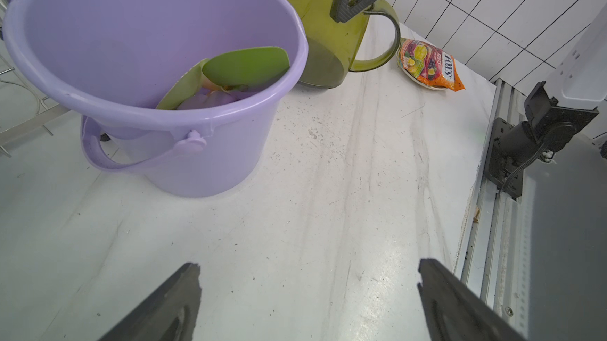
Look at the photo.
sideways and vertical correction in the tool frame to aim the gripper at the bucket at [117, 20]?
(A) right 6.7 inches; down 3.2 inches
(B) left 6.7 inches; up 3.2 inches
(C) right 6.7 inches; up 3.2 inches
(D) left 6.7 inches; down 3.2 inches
(B) left 6.7 inches; up 3.2 inches

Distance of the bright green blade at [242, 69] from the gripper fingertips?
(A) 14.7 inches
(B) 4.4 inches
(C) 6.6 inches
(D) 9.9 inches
(C) 6.6 inches

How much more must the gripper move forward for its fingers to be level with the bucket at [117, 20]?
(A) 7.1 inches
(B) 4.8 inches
(A) 7.1 inches

